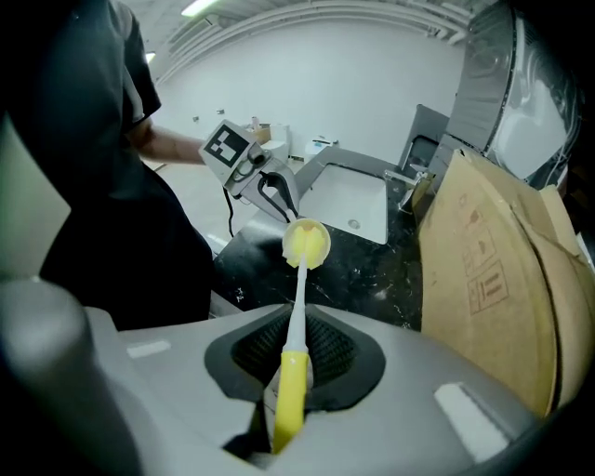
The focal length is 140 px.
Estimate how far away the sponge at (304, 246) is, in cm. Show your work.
True size ≈ 4.8 cm
Endpoints: (287, 245), (323, 249)
Size in the image = √((323 − 287)² + (249 − 245)²) = 36 px
Depth = focal length × true size / size in the image = 140 × 4.8 / 36 = 18.7 cm
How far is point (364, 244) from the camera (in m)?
0.348
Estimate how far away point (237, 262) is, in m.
0.311
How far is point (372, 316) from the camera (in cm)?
23.9
